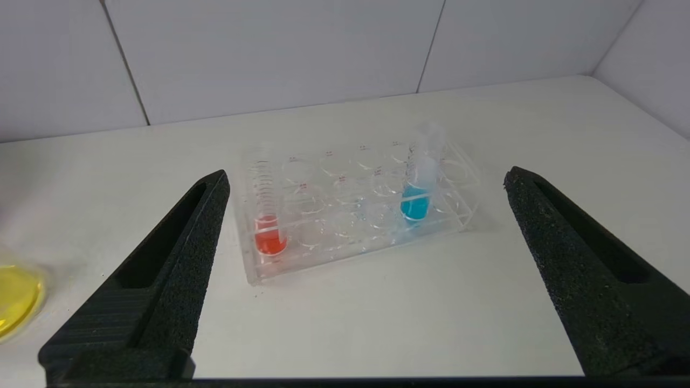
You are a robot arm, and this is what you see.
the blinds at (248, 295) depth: Not in this picture.
